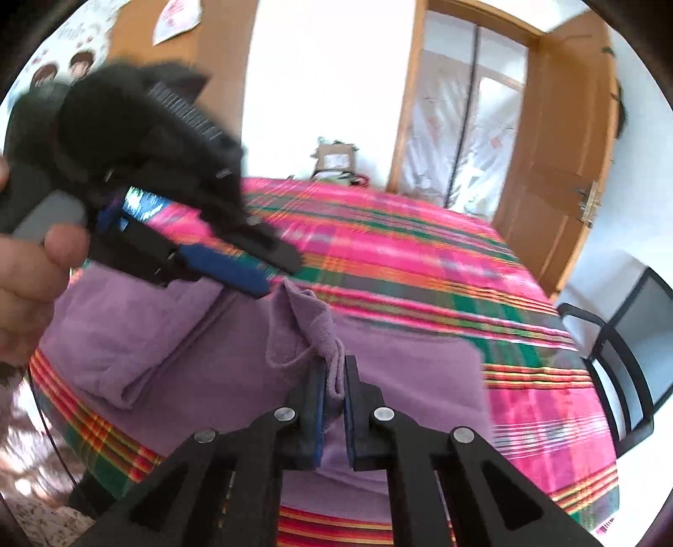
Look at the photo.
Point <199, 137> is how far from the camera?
~0.073m.
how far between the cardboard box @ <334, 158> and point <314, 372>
~1.413m.
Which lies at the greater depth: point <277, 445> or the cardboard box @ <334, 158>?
The cardboard box @ <334, 158>.
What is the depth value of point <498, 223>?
~1.488m.
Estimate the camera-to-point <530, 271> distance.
~1.001m.
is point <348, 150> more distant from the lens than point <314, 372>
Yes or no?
Yes.
